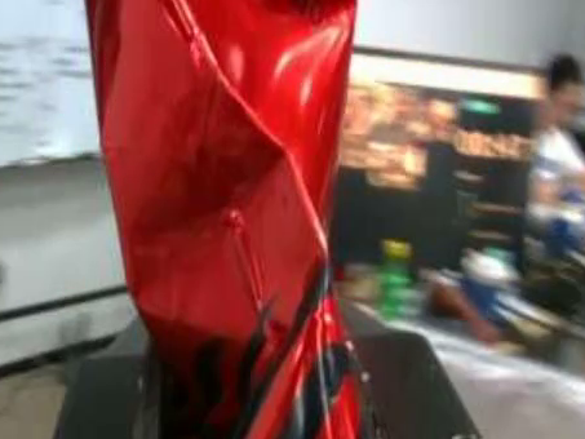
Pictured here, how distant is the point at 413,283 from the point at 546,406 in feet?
3.47

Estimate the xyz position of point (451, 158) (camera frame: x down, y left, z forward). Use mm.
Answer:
(-100, -351, 1517)

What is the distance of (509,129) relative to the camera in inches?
61.04

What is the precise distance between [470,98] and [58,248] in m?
1.98

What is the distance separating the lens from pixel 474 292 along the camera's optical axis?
4.975ft

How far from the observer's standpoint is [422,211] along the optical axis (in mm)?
1510

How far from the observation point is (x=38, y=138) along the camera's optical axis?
243.6 centimetres

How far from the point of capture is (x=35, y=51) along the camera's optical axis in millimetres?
2385

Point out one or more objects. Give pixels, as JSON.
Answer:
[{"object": "can", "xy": [229, 213]}]

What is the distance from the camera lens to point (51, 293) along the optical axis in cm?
280.6

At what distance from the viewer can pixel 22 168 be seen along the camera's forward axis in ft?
7.92

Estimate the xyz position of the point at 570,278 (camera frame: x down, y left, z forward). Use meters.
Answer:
(0.128, -0.752, 1.871)

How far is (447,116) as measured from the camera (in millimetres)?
1505

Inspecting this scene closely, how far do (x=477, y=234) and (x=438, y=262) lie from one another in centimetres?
10.6
